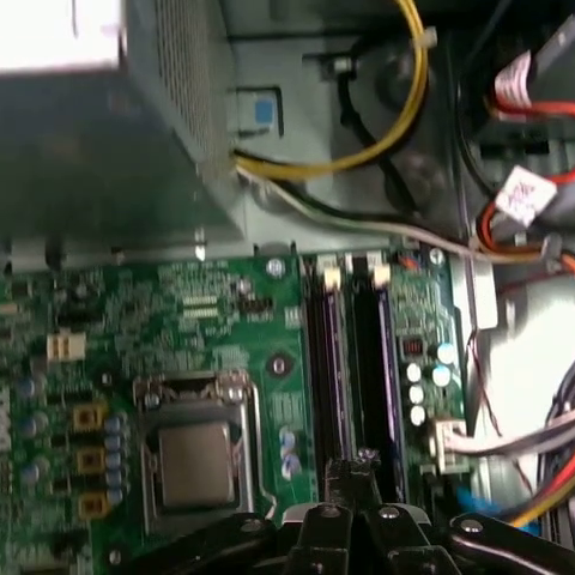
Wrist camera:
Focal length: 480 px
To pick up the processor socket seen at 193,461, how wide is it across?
about 0.030 m
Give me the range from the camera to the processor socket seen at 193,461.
about 0.200 m
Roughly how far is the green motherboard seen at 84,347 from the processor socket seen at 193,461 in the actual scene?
about 0.069 m
